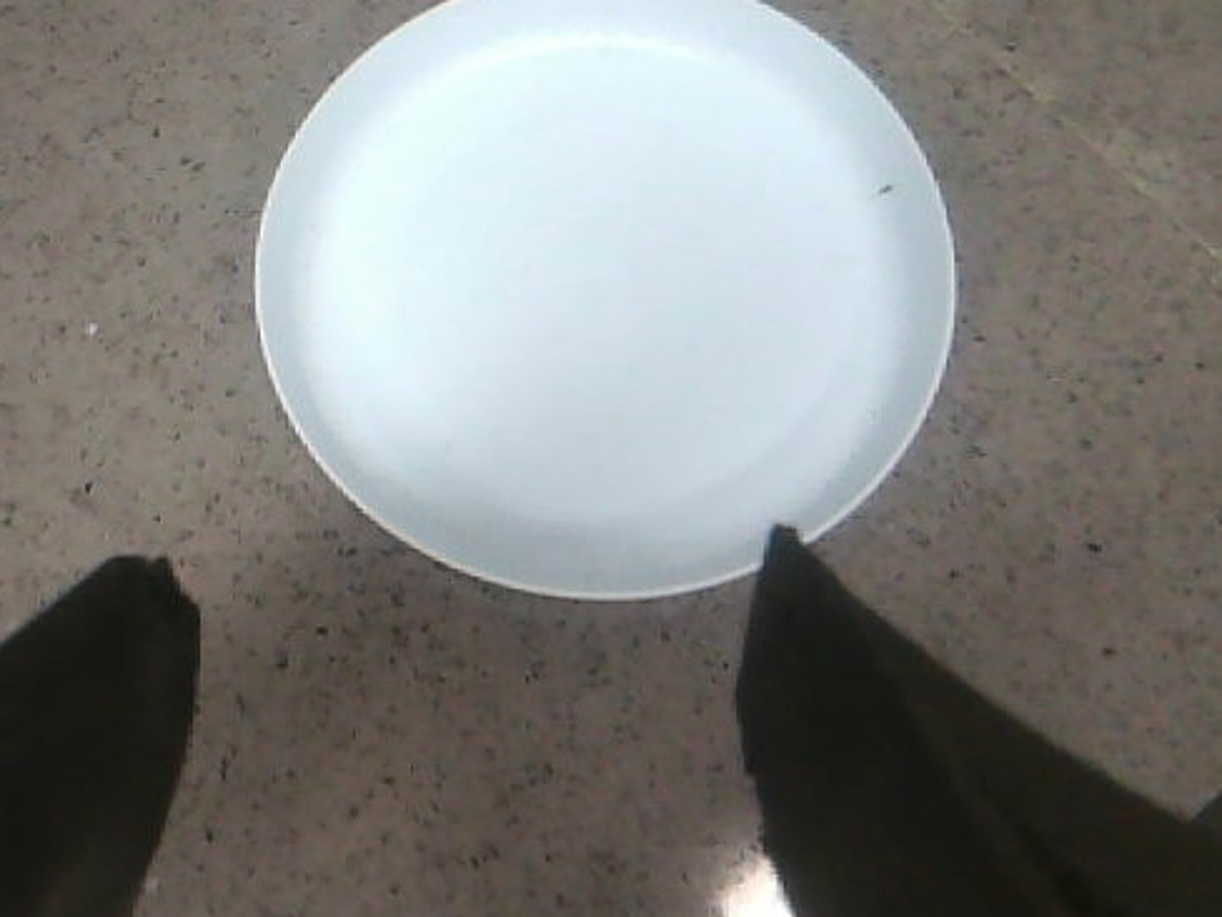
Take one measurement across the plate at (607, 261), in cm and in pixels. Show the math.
Physical span: about 18.4 cm
Edges: (256, 284), (955, 284)
Apparent span = 955 - 256 = 699 px
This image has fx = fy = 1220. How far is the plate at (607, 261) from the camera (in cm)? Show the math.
Depth = focal length * physical span / apparent span = 1220 * 18.4 / 699 = 32.1 cm
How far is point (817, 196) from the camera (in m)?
0.346
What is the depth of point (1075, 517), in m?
0.317
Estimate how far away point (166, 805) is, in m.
0.111
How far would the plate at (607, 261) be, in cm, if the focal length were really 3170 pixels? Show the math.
Depth = focal length * physical span / apparent span = 3170 * 18.4 / 699 = 83.4 cm
